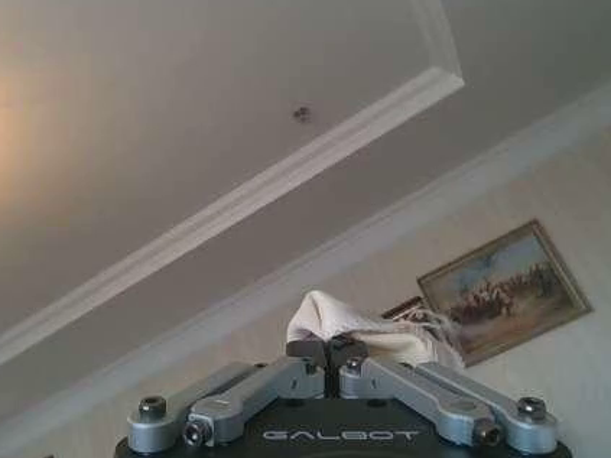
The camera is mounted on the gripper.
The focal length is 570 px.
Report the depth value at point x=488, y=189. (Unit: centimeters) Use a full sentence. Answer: The estimated depth of point x=488, y=189 from the camera is 358.2 centimeters.
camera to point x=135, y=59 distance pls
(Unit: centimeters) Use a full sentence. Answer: In camera coordinates, point x=135, y=59 has a depth of 198.4 centimeters.
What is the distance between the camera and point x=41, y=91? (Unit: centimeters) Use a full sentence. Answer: Measured from the camera, point x=41, y=91 is 194.5 centimeters away.
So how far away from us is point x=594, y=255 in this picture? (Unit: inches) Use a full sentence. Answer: The z-distance from the camera to point x=594, y=255 is 128.5 inches.
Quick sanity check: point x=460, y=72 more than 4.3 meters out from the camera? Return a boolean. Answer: false
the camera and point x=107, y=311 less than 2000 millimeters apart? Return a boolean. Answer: false
